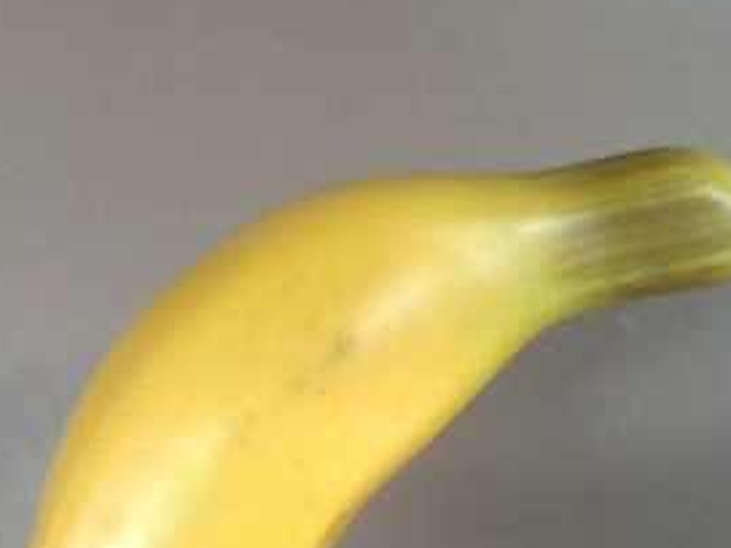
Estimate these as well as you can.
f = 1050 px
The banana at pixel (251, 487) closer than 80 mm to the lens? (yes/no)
No

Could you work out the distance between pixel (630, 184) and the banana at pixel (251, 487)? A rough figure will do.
Approx. 58 mm

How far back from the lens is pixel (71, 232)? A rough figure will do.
Approx. 312 mm

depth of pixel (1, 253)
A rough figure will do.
Approx. 311 mm

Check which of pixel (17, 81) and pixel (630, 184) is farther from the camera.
Pixel (17, 81)

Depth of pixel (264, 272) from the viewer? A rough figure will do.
Approx. 124 mm

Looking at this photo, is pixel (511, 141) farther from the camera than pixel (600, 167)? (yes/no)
Yes

